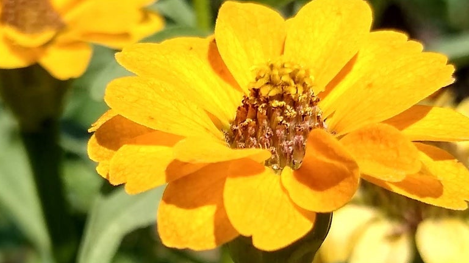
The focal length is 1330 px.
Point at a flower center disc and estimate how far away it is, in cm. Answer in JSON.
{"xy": [277, 114], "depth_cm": 18.6}
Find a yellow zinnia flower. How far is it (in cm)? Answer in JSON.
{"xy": [279, 124], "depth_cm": 18.7}
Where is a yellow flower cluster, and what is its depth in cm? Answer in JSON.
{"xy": [25, 14], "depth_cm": 21.7}
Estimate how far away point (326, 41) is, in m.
0.191
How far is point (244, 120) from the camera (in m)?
0.188
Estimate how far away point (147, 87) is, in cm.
17.6
